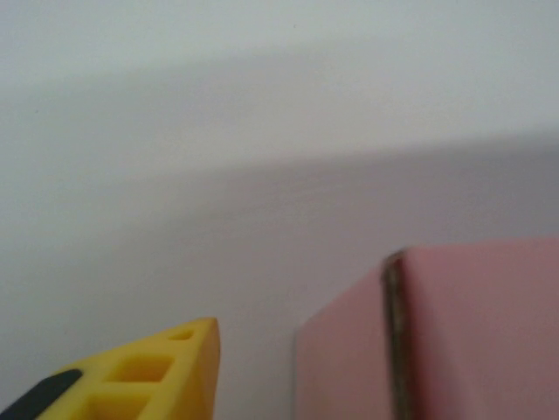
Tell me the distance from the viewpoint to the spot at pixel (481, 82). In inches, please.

6.7 inches or so.

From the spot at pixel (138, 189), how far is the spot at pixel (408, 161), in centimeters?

About 11.6 centimeters.

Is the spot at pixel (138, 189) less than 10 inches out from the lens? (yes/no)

yes

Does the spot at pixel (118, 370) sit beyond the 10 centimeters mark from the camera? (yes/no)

no

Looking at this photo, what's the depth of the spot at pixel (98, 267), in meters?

0.127 meters or so.

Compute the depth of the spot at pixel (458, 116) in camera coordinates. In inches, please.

About 6.4 inches.

